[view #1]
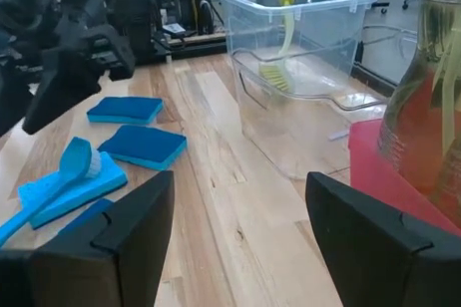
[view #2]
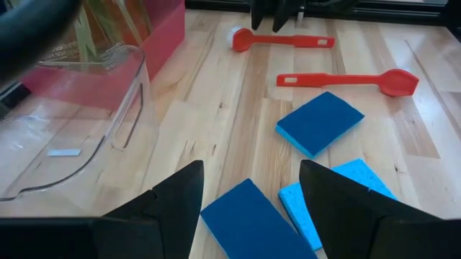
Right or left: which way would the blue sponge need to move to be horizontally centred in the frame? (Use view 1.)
Right
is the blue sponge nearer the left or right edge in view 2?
Right
